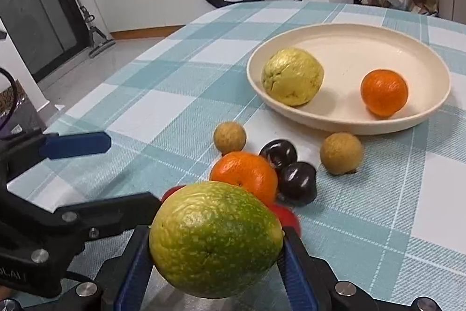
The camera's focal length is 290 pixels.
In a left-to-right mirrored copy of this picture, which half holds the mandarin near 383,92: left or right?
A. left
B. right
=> A. left
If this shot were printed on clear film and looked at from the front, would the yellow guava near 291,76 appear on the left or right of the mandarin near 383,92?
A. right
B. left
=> B. left
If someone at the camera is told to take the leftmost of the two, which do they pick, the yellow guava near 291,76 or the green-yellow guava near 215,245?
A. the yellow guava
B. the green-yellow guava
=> B. the green-yellow guava
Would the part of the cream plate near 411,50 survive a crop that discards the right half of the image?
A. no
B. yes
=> A. no
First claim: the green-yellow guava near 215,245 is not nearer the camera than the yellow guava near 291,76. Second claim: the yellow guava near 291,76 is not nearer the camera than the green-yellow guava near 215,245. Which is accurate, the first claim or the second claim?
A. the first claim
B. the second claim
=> B. the second claim
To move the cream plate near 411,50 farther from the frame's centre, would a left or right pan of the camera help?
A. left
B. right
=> A. left
